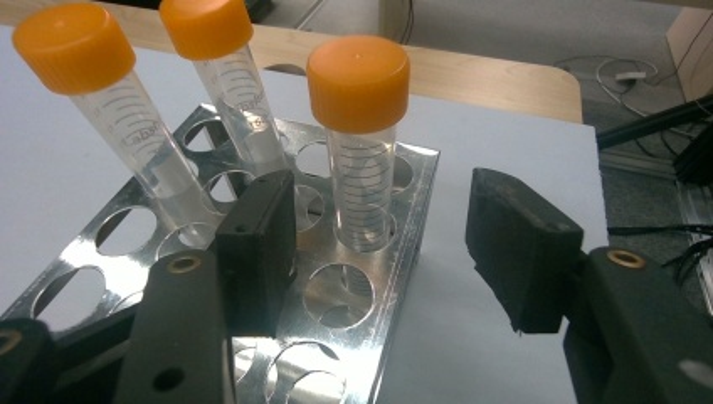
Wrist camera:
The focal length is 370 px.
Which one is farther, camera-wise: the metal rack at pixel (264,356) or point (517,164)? point (517,164)
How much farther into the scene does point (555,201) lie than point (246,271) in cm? 13.8
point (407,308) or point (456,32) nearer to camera point (407,308)
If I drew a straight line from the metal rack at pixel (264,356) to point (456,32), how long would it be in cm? 185.1
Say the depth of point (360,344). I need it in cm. 9.2
